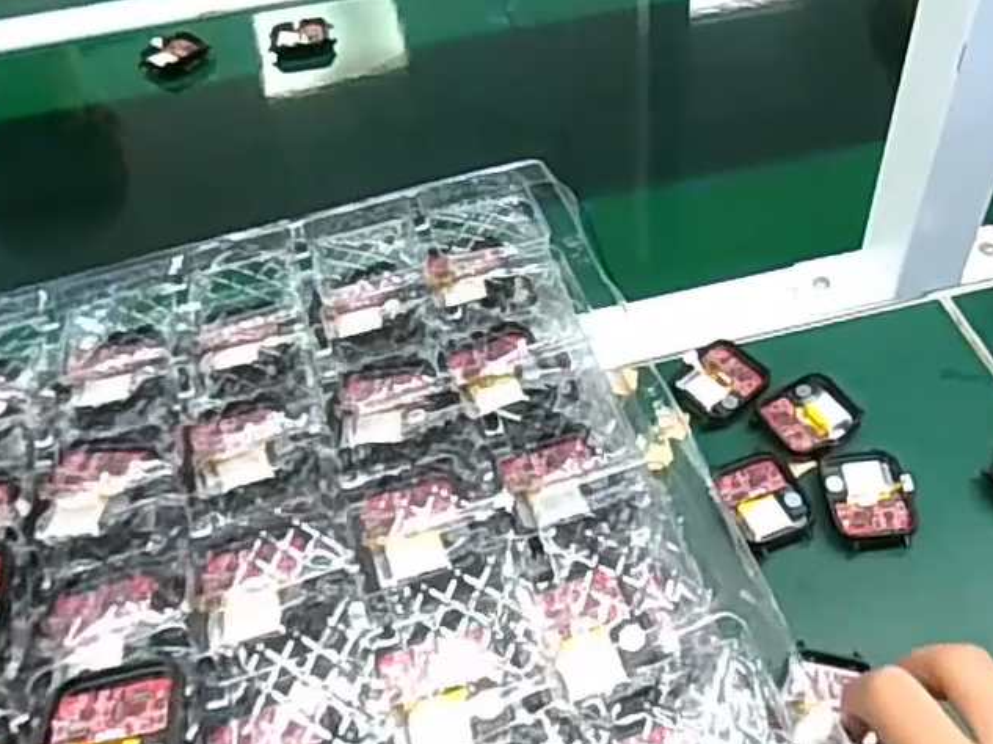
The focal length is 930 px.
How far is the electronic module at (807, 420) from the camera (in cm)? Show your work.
Opposite edges: (784, 386), (836, 447)
Physical size ≈ 3.8 cm
Size in pixels = √((836 − 784)² + (447 − 386)²) = 80 px
Distance = focal length × physical size ÷ size in pixels = 930 × 3.8 ÷ 80 = 44.2 cm
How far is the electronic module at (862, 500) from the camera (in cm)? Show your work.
Opposite edges: (867, 451), (867, 548)
Physical size ≈ 4.3 cm
Size in pixels = 548 − 451 = 97 px
Distance = focal length × physical size ÷ size in pixels = 930 × 4.3 ÷ 97 = 41.2 cm
